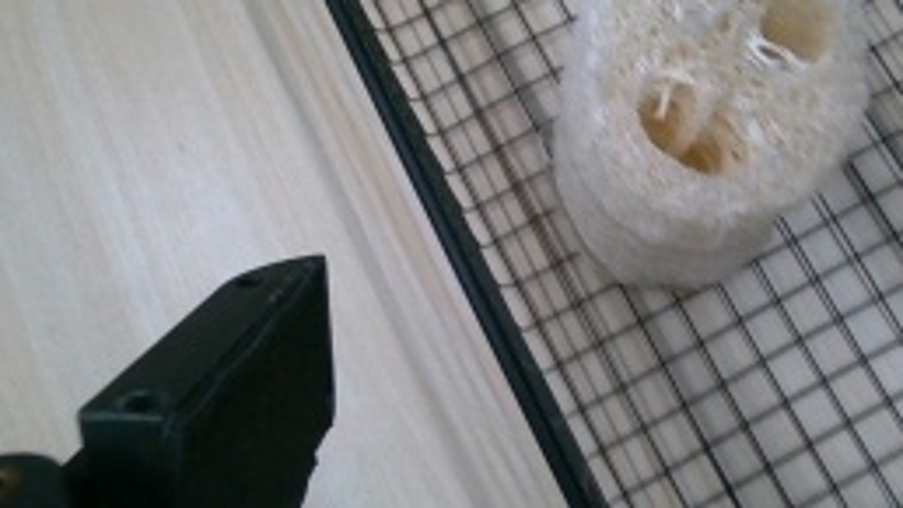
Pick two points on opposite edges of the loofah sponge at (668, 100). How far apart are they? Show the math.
Actual span ≈ 5.8 cm
Endpoints: (564, 90), (860, 121)
Span in pixels = √((860 - 564)² + (121 - 90)²) = 298 px
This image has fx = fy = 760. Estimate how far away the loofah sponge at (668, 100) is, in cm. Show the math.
Depth = focal length × actual span / span in pixels = 760 × 5.8 / 298 = 14.8 cm
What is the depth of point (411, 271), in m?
0.23
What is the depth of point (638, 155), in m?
0.14
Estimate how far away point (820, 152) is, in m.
0.15
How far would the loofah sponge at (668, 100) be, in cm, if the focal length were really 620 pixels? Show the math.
Depth = focal length × actual span / span in pixels = 620 × 5.8 / 298 = 12.1 cm
